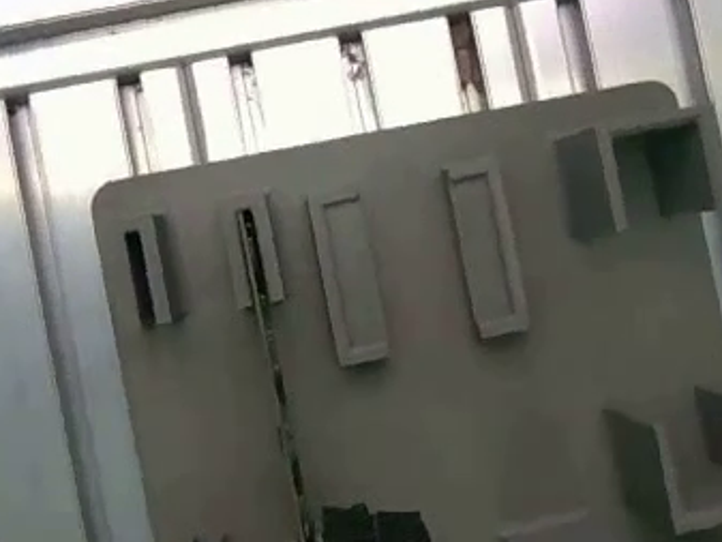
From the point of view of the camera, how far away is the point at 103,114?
0.954ft

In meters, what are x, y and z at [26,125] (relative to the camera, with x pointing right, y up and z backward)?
(-0.119, 0.052, -0.292)

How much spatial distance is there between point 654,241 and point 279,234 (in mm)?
131

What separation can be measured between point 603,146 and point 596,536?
0.125 meters

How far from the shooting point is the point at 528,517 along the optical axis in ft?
0.983

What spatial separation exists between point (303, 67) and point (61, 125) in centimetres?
8.7

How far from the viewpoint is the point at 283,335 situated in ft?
0.954

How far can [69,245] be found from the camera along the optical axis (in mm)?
291

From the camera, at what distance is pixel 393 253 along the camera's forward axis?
29.2 centimetres

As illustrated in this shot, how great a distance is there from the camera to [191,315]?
28.8 cm

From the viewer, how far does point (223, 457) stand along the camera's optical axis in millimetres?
290

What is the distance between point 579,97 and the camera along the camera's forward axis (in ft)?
0.979

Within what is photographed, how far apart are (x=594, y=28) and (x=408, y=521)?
0.684 feet

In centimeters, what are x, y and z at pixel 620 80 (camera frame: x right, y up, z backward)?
(9.2, 6.8, -30.4)

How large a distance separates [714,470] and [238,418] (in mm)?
161

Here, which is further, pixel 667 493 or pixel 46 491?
pixel 46 491

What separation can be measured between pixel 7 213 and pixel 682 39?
249 mm

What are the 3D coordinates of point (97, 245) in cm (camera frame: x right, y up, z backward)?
(-9.0, 0.9, -28.6)

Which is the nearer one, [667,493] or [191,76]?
[667,493]

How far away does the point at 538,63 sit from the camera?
302 mm
